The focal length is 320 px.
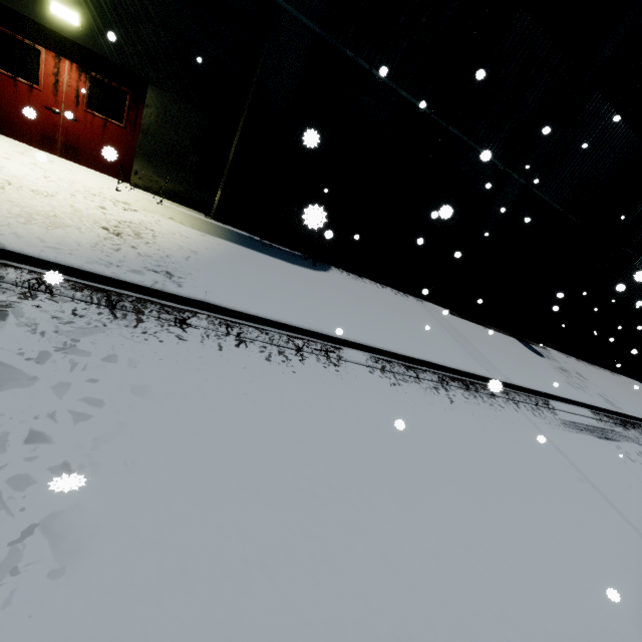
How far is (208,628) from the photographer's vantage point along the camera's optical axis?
7.29 ft

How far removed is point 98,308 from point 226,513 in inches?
126

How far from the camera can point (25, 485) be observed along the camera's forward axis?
242 centimetres

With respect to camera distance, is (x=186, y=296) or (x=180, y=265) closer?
(x=186, y=296)

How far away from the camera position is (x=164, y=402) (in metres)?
3.57

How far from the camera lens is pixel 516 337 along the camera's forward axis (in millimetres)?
14336

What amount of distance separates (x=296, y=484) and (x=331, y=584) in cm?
94

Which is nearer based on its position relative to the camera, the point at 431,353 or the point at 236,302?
the point at 236,302

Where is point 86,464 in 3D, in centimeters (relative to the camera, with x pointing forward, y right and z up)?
(272, -199, -122)

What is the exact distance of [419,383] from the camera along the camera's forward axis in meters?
6.84

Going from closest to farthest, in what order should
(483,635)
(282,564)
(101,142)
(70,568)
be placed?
(70,568), (282,564), (483,635), (101,142)

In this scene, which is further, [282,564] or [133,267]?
[133,267]

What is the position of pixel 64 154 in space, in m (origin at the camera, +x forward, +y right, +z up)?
(7.49, -5.98, 3.87)

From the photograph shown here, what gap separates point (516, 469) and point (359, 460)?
3.47m

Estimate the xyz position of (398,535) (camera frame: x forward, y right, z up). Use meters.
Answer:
(3.54, 0.86, -2.36)

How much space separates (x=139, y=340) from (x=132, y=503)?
2.14 metres

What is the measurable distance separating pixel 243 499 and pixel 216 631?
96 cm

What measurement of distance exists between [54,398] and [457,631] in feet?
14.3

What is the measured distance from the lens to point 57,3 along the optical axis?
237 inches

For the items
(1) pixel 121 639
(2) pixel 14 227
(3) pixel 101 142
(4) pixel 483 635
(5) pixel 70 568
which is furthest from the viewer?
(3) pixel 101 142

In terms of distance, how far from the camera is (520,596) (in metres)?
3.58

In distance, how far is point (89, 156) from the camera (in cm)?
762

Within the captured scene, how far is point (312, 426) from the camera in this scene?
4.30 meters
